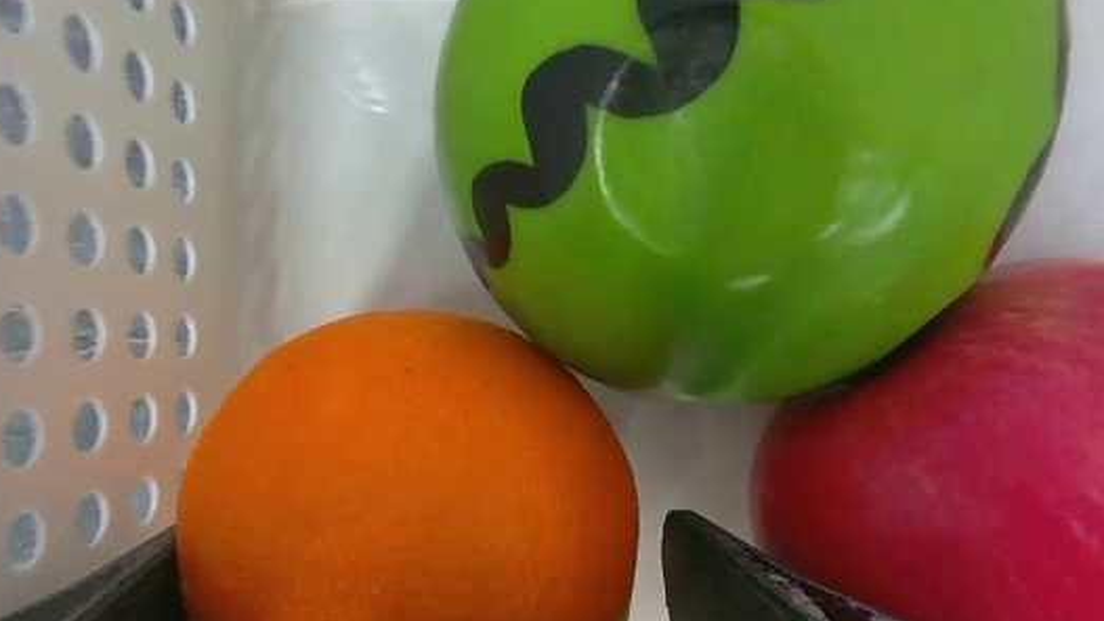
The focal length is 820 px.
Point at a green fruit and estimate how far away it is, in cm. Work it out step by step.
Position in the image: (739, 147)
Edges: (441, 161), (1042, 161)
Apparent span = 1042 - 441 = 601 px
True span ≈ 7.1 cm
Depth = focal length · true span / apparent span = 820 · 7.1 / 601 = 9.7 cm
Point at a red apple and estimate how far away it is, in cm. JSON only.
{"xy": [935, 489], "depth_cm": 10.5}
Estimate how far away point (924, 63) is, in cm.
8.5
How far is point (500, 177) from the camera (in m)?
0.102
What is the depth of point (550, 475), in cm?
11.0
